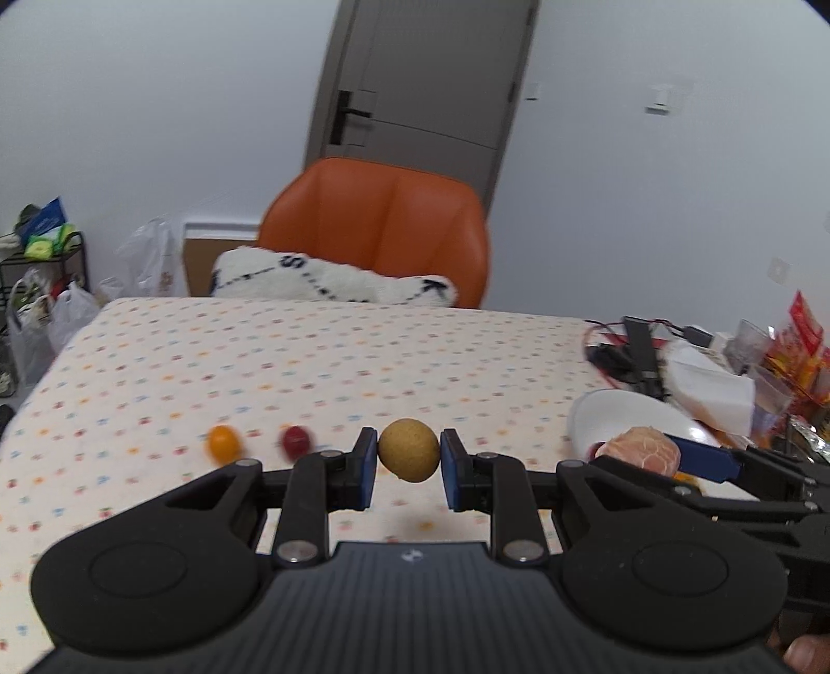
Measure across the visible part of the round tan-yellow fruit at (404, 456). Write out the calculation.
Physical span ≈ 2.4 cm
Edges: (392, 473), (428, 426)
Span in the image = √((428 − 392)² + (473 − 426)²) = 59 px
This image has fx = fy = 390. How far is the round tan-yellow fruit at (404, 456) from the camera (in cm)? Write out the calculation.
Depth = focal length × physical span / span in the image = 390 × 2.4 / 59 = 15.9 cm
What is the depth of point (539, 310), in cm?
144.4
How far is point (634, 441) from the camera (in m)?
0.161
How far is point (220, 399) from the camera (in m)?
0.280
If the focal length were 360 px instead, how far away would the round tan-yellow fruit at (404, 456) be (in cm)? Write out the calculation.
Depth = focal length × physical span / span in the image = 360 × 2.4 / 59 = 14.6 cm
